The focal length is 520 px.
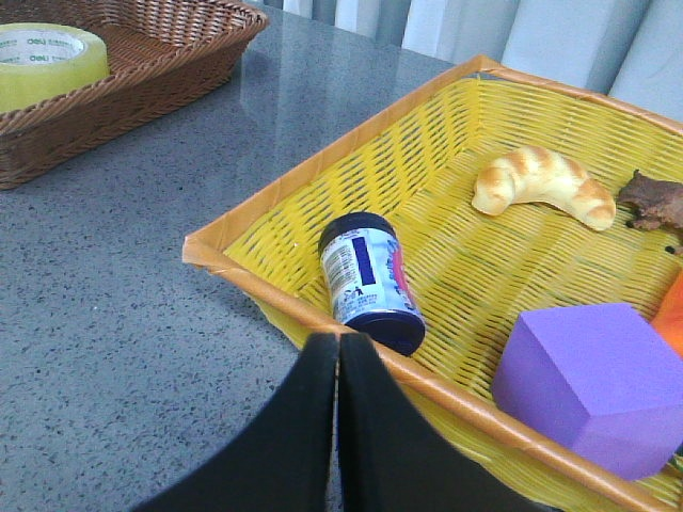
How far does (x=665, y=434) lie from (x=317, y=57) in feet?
1.768

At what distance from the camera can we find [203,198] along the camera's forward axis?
1.312 ft

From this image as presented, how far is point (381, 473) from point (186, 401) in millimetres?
232

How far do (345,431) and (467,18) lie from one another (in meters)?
0.686

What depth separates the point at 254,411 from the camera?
10.79 inches

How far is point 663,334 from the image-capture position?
0.946 ft

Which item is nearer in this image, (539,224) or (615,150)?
(539,224)

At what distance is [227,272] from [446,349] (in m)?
0.145

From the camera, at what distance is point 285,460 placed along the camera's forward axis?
0.219 ft

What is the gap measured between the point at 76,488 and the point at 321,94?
17.11 inches

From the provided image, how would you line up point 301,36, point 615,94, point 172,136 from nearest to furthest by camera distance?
point 172,136 → point 615,94 → point 301,36

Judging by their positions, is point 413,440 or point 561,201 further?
point 561,201

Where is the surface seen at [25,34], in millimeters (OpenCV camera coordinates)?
(-275, -184, 465)

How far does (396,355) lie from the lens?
0.686ft

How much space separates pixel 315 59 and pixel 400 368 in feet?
1.666

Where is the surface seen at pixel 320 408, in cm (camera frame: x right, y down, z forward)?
(-0.3, 2.5, 8.1)

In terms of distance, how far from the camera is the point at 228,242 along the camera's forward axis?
0.260 m

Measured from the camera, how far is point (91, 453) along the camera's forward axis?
0.813 feet

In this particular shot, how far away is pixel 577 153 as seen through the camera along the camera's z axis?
0.481 m

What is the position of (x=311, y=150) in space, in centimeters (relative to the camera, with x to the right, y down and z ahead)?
(-2.4, -8.4, 47.4)

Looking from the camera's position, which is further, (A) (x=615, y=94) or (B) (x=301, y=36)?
(B) (x=301, y=36)

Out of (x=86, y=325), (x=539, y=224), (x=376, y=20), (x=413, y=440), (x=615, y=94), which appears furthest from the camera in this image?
(x=376, y=20)

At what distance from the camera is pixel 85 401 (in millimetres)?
267
